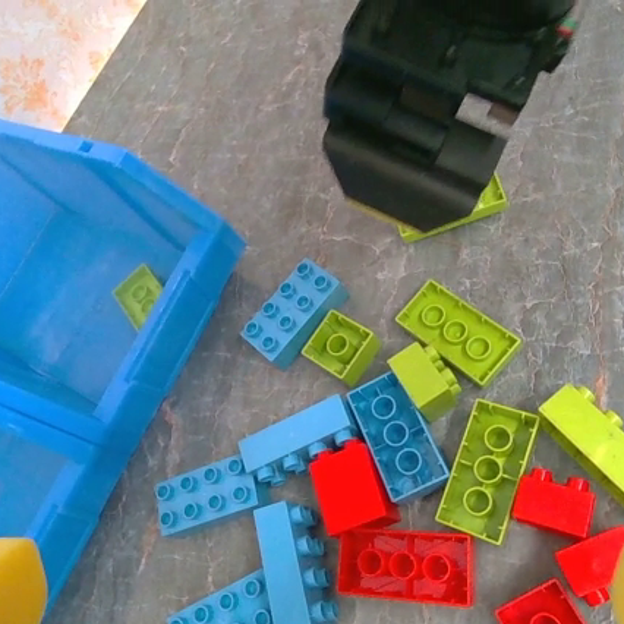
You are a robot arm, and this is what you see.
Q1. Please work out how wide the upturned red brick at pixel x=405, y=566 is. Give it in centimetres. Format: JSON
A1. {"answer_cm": 3.2}

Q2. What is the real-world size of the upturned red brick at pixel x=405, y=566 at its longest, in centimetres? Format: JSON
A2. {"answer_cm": 6.5}

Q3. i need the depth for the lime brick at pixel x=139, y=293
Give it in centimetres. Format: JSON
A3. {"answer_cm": 41.1}

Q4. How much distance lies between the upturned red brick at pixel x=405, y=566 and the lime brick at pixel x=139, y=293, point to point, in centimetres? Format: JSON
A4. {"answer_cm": 26.0}

